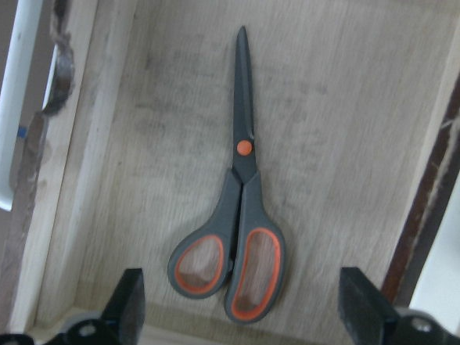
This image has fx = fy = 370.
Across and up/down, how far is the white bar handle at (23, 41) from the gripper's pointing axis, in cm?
Left by 12.5 centimetres and up by 11.0 centimetres.
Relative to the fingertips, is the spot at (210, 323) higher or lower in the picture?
Lower.
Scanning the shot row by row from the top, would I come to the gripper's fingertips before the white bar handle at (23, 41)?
No.
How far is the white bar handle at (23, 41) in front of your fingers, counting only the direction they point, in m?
About 0.073 metres.
